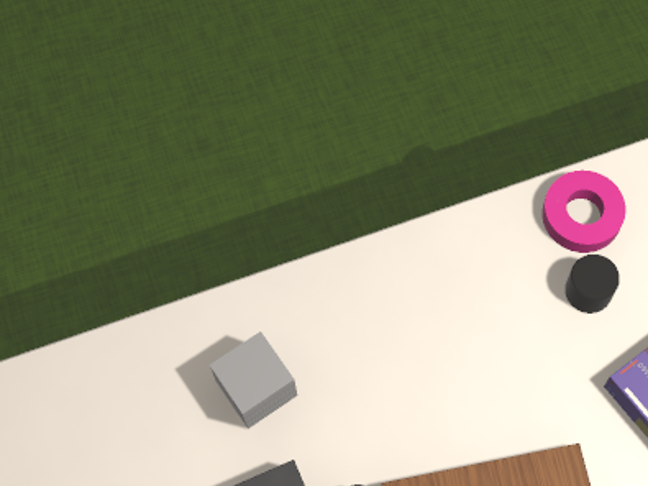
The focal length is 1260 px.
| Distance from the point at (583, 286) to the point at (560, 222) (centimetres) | 6.6 cm |
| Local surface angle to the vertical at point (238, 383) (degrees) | 90° |
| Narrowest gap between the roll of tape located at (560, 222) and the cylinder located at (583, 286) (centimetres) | 1.5 cm |
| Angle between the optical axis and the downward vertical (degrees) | 22° |
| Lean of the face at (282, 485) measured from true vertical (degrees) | 90° |
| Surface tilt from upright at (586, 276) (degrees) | 90° |
